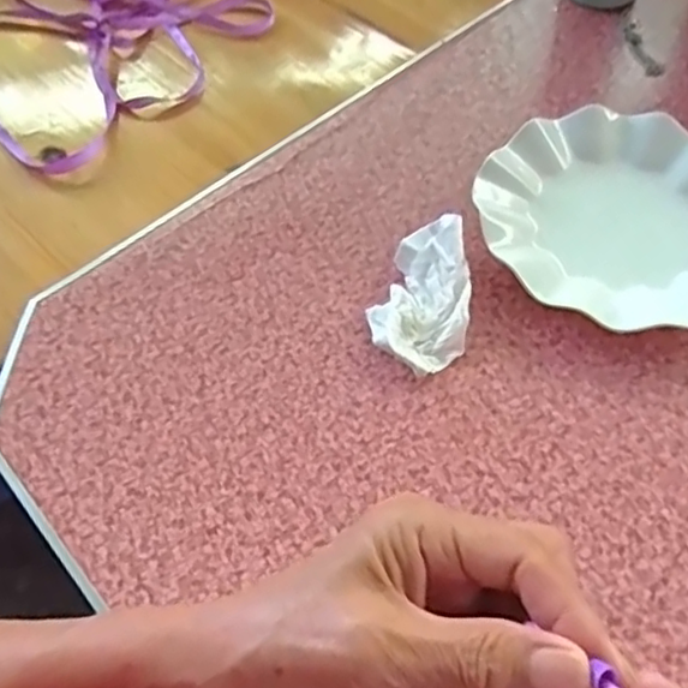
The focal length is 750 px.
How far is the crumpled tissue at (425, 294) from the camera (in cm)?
46.8
